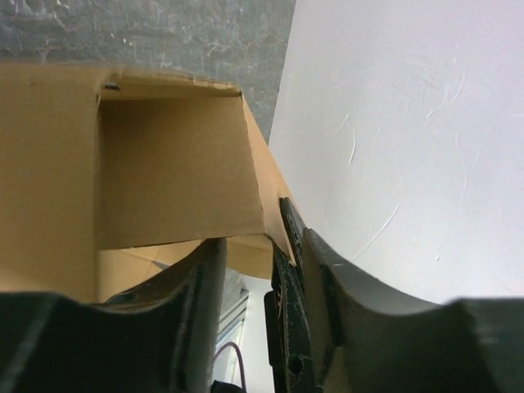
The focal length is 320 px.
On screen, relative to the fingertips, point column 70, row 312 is lower.
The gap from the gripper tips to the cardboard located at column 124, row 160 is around 69 mm.
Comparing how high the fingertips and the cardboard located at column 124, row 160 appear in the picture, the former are lower.
